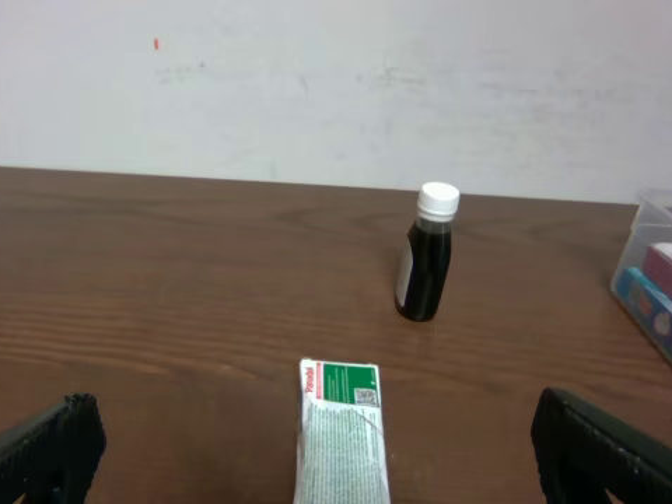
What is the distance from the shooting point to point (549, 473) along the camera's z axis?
0.303 feet

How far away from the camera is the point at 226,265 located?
440mm

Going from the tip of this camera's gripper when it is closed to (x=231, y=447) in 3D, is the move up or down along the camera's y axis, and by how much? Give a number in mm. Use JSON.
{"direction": "down", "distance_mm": 86}

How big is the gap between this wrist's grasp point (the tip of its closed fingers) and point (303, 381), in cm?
19.3

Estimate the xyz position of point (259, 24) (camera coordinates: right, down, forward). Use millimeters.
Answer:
(-90, -265, 524)

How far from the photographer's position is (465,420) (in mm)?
309

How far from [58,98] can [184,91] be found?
17.0 cm

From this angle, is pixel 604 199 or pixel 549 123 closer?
pixel 549 123

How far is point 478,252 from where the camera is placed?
50.1 centimetres

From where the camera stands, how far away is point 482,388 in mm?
335

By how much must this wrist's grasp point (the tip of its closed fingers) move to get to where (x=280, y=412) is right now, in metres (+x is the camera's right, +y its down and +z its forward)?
(-0.030, 0.072, 0.205)

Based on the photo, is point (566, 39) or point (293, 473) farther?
point (566, 39)

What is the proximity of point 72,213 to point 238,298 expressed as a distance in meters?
0.258

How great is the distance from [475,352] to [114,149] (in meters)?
0.521

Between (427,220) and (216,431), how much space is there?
8.33 inches

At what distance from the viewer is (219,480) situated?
25.4 centimetres

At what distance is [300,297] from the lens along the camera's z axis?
1.332 ft

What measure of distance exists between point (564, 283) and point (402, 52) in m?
0.313

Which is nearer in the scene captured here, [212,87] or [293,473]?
[293,473]

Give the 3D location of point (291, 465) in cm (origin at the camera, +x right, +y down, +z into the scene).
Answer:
(-2.7, 12.7, 26.7)

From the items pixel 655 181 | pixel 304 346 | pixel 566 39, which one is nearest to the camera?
pixel 304 346

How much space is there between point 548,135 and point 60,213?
601mm

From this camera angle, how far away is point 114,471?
0.252m

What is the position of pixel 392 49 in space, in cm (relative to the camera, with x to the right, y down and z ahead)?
(6.5, -23.7, 53.6)

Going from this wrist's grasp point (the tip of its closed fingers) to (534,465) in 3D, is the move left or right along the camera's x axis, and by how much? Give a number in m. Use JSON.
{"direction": "right", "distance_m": 0.128}

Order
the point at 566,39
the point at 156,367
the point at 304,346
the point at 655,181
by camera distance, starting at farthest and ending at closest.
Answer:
the point at 655,181 → the point at 566,39 → the point at 304,346 → the point at 156,367

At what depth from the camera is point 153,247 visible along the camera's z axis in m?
0.458
